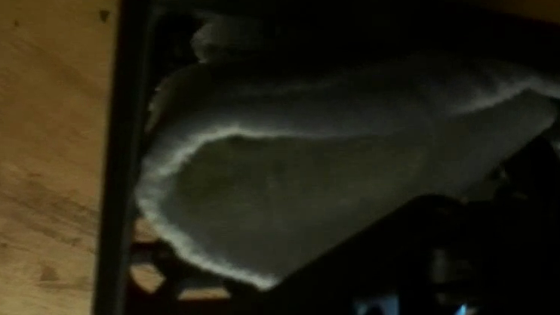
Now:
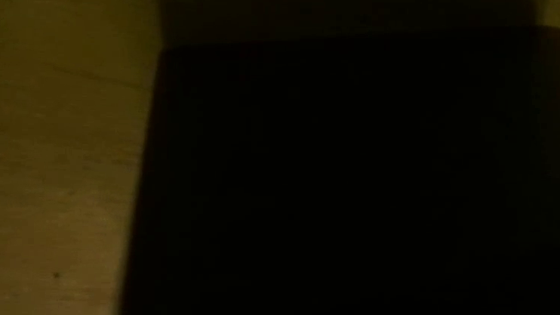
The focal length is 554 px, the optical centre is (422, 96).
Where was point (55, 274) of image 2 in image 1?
[15, 23]
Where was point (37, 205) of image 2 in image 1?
out of view
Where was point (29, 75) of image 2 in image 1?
out of view
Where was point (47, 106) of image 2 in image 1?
out of view
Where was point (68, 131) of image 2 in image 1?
out of view
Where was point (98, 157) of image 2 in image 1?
out of view
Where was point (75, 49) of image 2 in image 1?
out of view
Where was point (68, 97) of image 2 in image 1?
out of view
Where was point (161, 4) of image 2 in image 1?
out of view
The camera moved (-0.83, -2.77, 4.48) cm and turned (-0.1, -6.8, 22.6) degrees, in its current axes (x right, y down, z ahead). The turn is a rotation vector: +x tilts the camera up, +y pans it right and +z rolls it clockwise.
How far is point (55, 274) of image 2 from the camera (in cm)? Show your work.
In image 1: (15, 23)
Lens distortion: small
Without the rotation = (15, 23) rotated by (0.1, 6.8, -22.6) degrees = (110, 165)
Shift in y = 165 - 274 = -109 px
Pixels from centre = 165 - 96 = 69 px
Depth = (focal length * move down - pixels from centre * move ahead) / shift = (554 * (-2.77) - 69 * 4.48) / (-109) = (-1534.58 - 309.12) / (-109) = -1843.7 / (-109) = 16.9 cm
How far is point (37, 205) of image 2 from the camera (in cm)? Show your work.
In image 1: out of view, so can't triangulate
Depth ~ 16.0 cm
